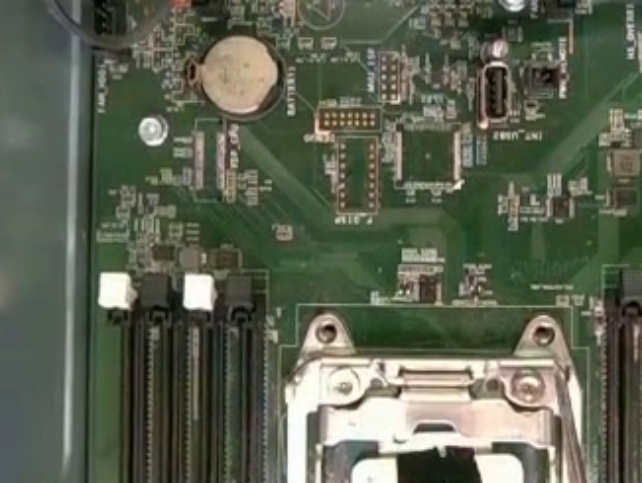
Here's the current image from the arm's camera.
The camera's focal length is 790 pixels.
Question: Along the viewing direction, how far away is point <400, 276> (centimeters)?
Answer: 20.4 centimeters

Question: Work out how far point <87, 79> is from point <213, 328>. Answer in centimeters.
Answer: 7.2 centimeters

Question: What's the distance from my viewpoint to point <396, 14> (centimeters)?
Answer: 20.0 centimeters

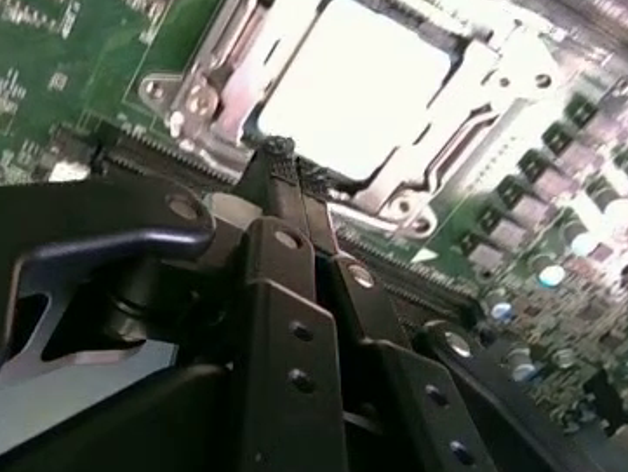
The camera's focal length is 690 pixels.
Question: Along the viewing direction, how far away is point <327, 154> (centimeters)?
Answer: 20.1 centimeters

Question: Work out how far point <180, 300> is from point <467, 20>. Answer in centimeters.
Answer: 12.1 centimeters

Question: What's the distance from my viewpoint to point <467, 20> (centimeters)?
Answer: 18.9 centimeters

